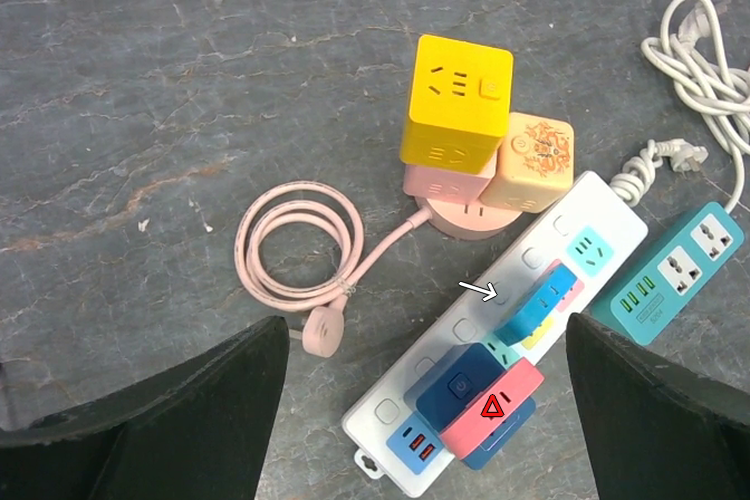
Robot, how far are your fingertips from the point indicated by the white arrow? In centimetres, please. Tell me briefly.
Approximately 24.0 centimetres.

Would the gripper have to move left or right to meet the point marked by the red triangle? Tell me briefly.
Should be right.

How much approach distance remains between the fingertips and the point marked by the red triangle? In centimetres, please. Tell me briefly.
Estimated 2.3 centimetres.

